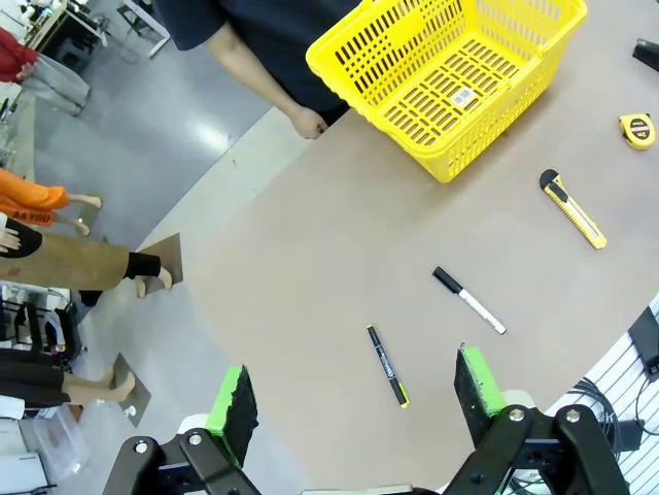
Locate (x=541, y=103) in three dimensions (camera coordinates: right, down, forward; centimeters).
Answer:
(35.8, -24.7, 52.2)

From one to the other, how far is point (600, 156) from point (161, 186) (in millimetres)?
2279

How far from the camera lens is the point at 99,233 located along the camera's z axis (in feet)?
7.729

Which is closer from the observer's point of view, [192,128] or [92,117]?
[192,128]

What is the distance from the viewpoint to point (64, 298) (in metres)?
2.231

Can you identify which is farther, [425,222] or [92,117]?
[92,117]

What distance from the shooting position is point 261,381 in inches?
24.10

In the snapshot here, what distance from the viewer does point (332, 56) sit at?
1.618 feet

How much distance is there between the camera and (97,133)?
2732mm

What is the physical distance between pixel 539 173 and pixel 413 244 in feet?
0.759

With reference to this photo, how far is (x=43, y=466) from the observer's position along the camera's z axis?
2.095 m

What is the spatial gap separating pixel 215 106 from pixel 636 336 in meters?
2.336

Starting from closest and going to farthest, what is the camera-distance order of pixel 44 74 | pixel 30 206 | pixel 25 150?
pixel 30 206 → pixel 44 74 → pixel 25 150

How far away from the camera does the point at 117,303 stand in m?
2.072

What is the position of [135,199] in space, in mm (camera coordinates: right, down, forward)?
(-1290, -343, 2259)

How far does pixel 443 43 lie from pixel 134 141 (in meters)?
2.513

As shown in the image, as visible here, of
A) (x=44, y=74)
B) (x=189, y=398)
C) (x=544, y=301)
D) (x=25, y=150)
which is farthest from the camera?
(x=25, y=150)

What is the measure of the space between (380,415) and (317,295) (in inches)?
8.50

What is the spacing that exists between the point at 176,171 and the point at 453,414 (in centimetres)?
213.0

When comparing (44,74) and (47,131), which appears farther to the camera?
(47,131)

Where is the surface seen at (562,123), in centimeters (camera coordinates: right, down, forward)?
(38.5, -20.9, 50.3)

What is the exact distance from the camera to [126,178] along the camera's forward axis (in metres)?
2.365

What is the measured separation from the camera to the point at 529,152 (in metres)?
0.517
